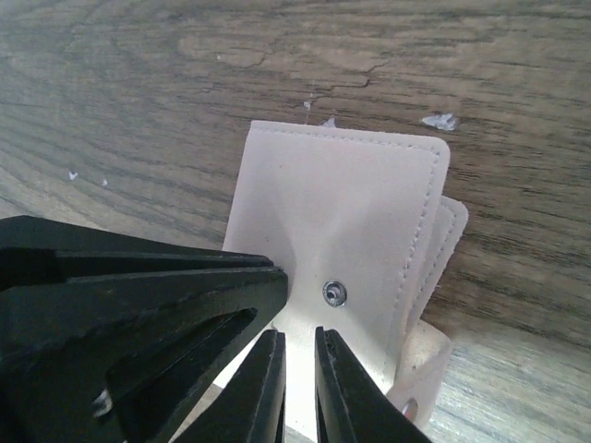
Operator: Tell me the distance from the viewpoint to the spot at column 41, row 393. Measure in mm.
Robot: 61 mm
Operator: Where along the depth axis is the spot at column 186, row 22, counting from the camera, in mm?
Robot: 159 mm
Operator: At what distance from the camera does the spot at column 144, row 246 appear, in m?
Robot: 0.102 m
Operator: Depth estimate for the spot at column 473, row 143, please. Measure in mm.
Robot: 111 mm
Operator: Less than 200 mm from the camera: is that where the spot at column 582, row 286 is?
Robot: yep
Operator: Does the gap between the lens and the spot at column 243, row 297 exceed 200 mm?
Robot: nope
